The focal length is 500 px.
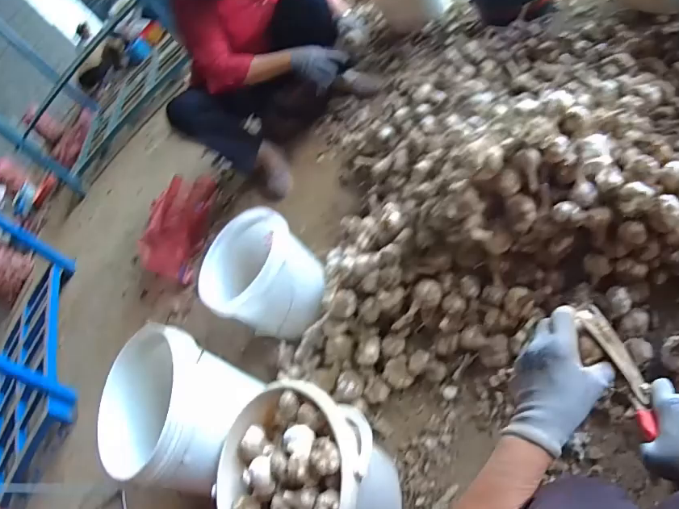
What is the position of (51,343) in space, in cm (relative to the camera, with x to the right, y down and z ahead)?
(-143.5, 36.3, 211.4)

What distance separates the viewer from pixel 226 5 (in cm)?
133.5

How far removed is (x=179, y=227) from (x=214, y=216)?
0.741ft

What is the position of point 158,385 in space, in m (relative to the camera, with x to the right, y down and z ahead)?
(-0.348, 0.229, 0.863)

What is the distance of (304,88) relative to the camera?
1.751 meters

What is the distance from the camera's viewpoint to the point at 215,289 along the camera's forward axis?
1168mm

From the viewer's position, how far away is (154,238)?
191.2 cm

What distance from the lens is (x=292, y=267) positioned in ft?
3.643

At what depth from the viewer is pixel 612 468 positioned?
655 millimetres

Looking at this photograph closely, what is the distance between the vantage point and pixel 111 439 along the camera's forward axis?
895 mm

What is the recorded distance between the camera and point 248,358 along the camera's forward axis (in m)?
1.292

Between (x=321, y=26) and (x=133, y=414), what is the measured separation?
1.152 meters

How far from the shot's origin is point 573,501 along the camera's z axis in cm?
31.6

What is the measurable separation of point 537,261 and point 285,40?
1.049 meters

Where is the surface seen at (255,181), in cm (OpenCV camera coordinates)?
(-29.7, -25.3, 170.3)
